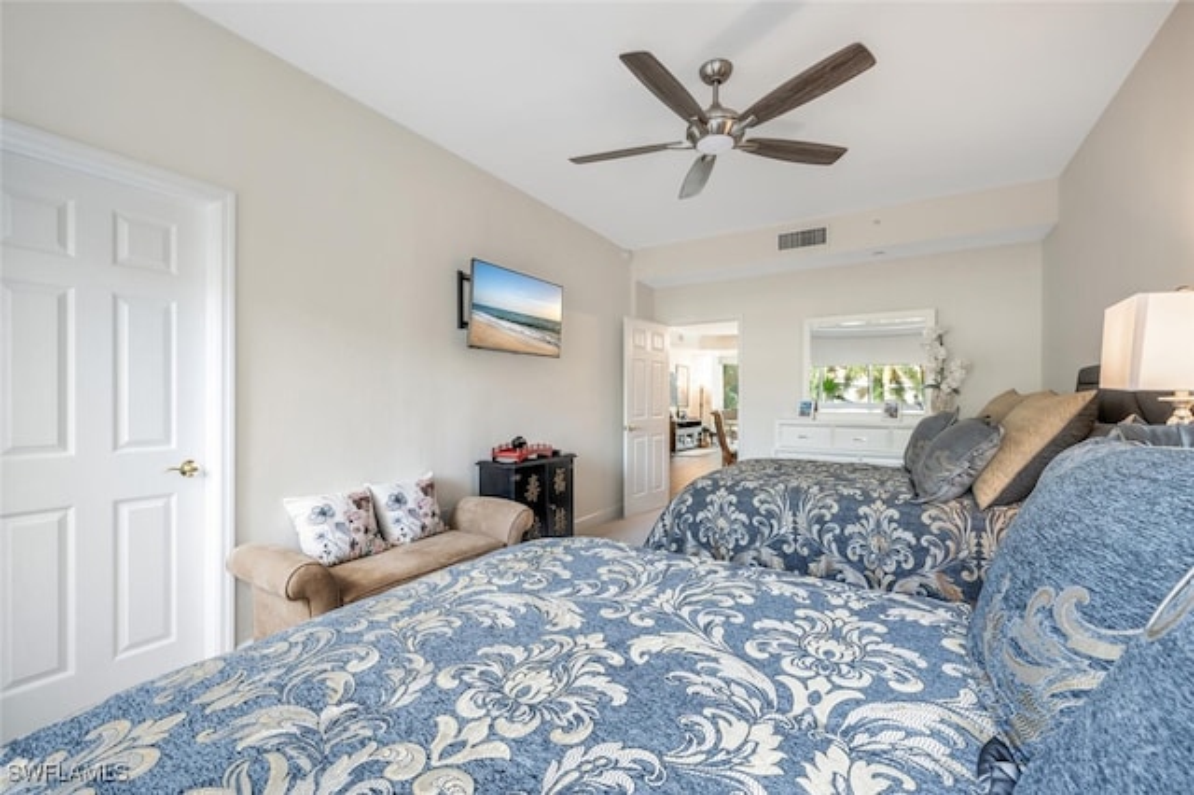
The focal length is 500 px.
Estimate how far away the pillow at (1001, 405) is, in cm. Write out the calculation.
Edge pixels: (983, 418), (1015, 389)
Real span ≈ 25.5 cm
Span in pixels = √((1015 - 983)² + (418 - 389)²) = 43 px
Depth = focal length · real span / span in pixels = 500 · 25.5 / 43 = 296.5 cm
